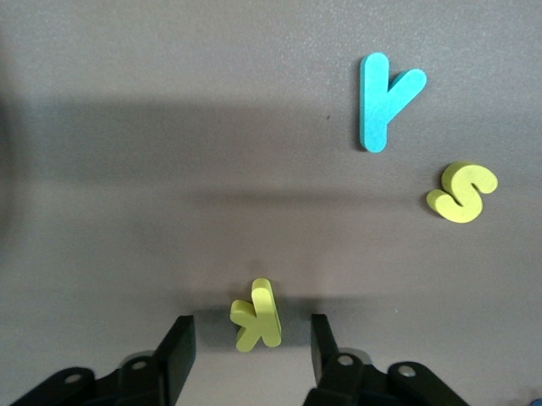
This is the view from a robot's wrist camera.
Input: Please report the distance between the lens and the spot at (458, 309).
Output: approximately 15.6 centimetres
Input: At what distance from the camera does the spot at (86, 101) appear?
Output: approximately 12.3 centimetres
Input: Find the distance between the spot at (136, 189) and the camera.
Output: approximately 13.5 centimetres
Input: Distance of the spot at (422, 44) from camera < 5 centimetres? (yes/no)
Output: no
Input: How far away does the spot at (178, 157) sit from the point where this was shot?
Output: approximately 13.1 centimetres
